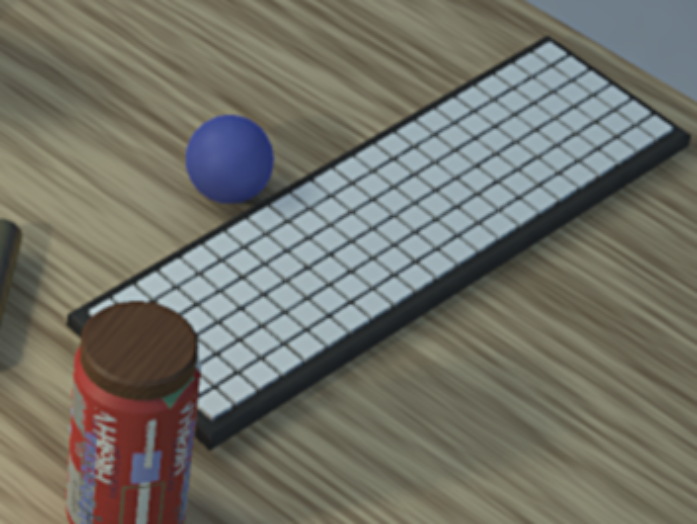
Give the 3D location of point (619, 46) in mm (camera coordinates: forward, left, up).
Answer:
(2931, -292, 233)

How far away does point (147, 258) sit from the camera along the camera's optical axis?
1678 millimetres

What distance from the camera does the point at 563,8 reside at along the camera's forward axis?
2967mm

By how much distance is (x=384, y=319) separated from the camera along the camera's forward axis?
164.3 cm

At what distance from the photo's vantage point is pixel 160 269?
1.648m

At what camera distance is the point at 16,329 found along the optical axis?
162.1 centimetres

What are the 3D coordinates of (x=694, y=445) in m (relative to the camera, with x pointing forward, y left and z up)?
(1.617, -0.206, -0.110)

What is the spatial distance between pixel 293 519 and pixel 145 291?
185 millimetres

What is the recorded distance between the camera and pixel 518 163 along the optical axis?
1.755 meters

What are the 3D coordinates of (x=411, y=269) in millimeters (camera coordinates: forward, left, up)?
(1673, -39, -5)

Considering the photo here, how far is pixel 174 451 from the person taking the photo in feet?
4.763

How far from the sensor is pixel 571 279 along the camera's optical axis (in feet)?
5.601

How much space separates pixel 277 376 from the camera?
159.5cm
